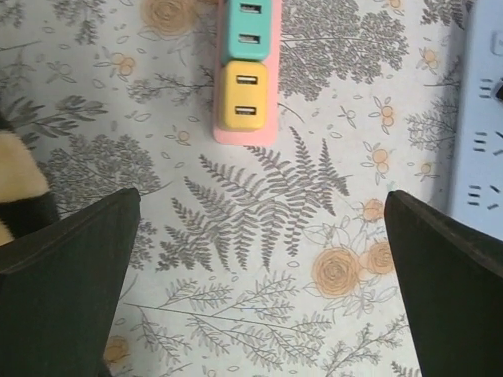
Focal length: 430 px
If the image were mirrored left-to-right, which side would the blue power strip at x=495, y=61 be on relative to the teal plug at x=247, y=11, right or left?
Left
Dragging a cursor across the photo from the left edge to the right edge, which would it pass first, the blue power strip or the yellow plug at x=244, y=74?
The yellow plug
